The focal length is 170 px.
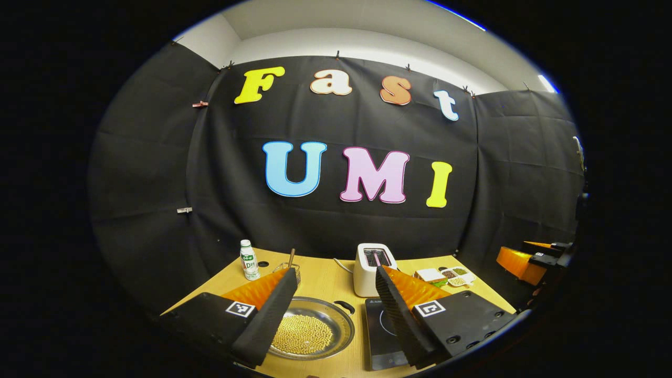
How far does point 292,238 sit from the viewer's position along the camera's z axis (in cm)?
87.8

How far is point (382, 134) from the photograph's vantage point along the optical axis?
83.4 cm

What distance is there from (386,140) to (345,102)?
1.069ft

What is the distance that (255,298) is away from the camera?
79 mm

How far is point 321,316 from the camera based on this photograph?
0.38m

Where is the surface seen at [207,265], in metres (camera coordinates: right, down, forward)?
(-0.773, 0.486, 0.671)

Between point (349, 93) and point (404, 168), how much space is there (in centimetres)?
56.5

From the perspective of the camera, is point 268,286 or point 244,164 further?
point 244,164

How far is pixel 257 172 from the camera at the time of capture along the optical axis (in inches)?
32.02

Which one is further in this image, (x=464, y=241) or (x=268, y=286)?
(x=464, y=241)

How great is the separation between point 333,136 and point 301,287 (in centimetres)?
79.8

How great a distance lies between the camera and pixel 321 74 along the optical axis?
0.77 metres

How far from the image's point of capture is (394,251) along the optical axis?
921 mm

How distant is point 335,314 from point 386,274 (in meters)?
0.40

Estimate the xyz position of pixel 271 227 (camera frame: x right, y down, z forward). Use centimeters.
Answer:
(-37.2, 21.4, 85.4)

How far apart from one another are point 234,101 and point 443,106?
133.2 cm

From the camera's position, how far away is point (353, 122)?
2.685 ft

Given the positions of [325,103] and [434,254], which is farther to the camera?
[434,254]

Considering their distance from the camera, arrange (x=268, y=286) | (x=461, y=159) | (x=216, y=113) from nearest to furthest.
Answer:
(x=268, y=286)
(x=216, y=113)
(x=461, y=159)

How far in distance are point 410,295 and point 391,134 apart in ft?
2.95

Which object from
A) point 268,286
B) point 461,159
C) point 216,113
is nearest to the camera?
point 268,286

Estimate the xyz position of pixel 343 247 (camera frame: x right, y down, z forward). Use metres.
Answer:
(0.022, 0.347, 0.908)

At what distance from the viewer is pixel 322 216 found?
87.5cm
